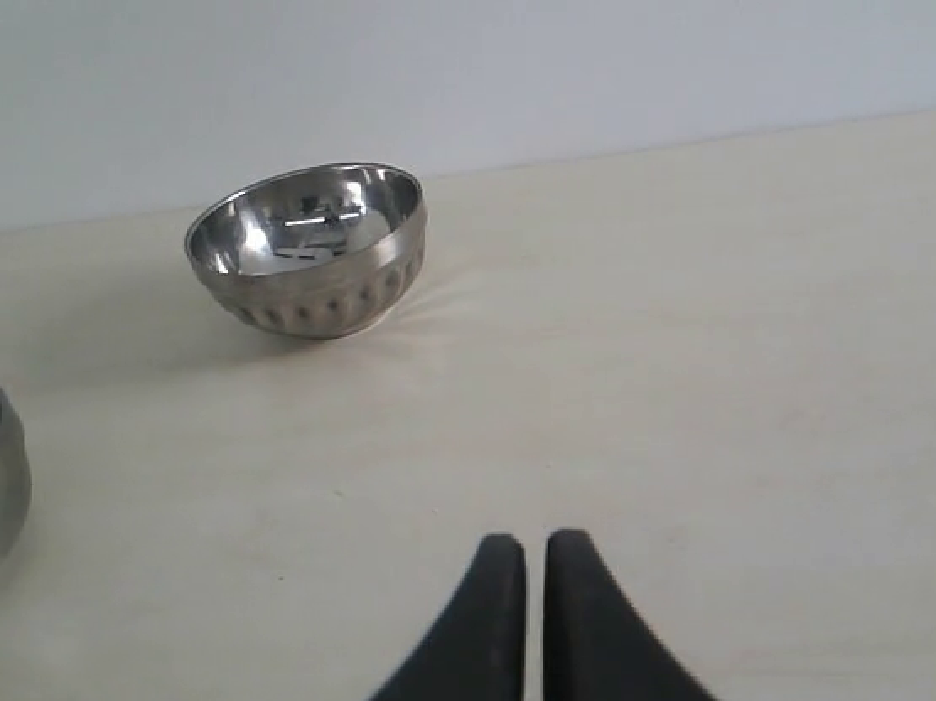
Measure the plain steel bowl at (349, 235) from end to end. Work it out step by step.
True size ≈ 12.1 cm
Opposite edges: (198, 277), (424, 232)
Size in pixels = √((424 − 198)² + (277 − 232)²) = 230 px
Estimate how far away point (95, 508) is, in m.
0.401
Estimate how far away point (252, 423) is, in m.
0.439
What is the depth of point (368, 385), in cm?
45.3
